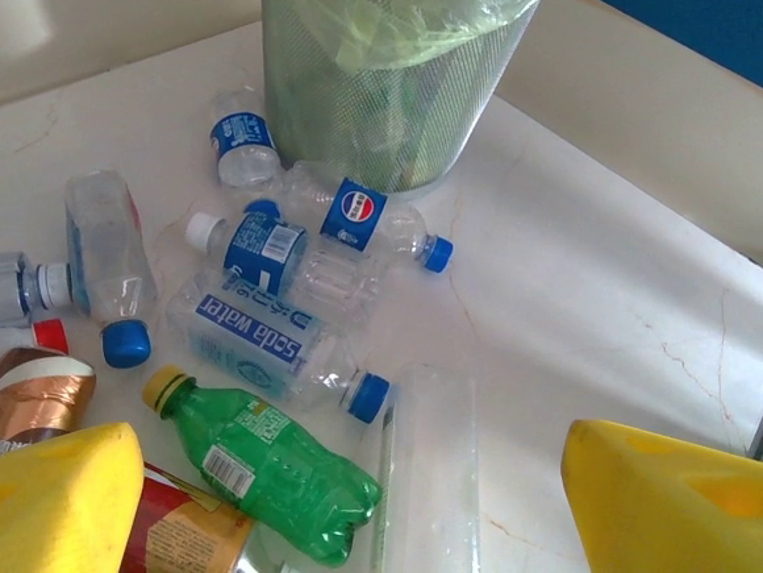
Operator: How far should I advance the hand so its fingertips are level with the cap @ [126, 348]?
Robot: 0.215 m
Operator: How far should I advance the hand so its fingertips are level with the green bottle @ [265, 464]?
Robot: 0.144 m
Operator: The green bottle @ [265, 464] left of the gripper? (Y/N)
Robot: Y
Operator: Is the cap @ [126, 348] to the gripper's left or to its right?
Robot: left
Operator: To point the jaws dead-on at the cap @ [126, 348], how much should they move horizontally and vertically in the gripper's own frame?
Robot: left: 0.148 m, down: 0.134 m
